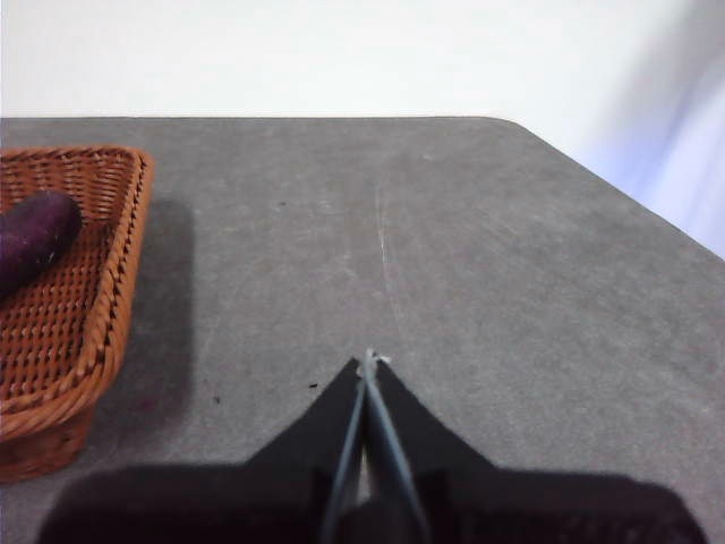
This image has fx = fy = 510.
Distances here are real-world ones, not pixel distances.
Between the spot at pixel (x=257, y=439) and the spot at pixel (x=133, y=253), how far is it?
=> about 12.7 cm
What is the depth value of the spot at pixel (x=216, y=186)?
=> about 52.2 cm
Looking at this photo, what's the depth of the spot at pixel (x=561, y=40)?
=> about 73.8 cm
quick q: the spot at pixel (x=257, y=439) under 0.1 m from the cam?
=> no
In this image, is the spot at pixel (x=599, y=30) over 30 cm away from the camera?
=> yes
